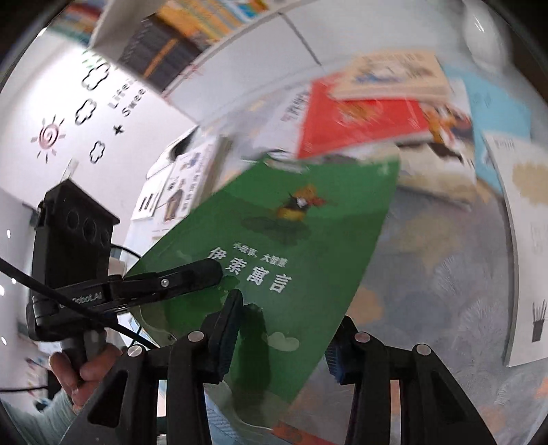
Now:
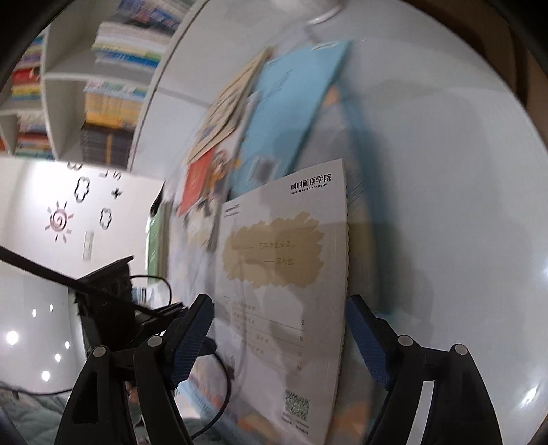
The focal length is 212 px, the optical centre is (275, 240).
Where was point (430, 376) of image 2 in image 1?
on the gripper
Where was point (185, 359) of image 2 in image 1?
on the gripper
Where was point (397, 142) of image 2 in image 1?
out of view
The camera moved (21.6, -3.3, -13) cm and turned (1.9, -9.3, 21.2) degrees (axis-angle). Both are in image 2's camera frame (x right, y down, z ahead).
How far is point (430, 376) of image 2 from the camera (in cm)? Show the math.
In image 1: it moves with the camera, so can't triangulate
Depth by eye ≈ 5.6 cm
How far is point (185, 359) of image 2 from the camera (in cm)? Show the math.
In image 1: it moves with the camera, so can't triangulate
Depth by eye ≈ 7.5 cm
